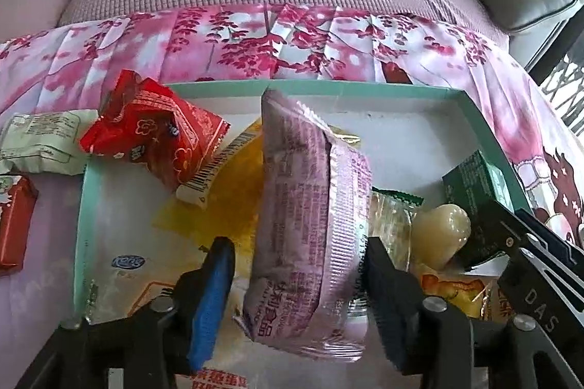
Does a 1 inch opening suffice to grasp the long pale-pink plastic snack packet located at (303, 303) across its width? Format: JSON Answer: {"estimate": false}
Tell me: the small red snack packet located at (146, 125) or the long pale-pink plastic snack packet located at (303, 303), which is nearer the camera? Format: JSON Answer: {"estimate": "long pale-pink plastic snack packet"}
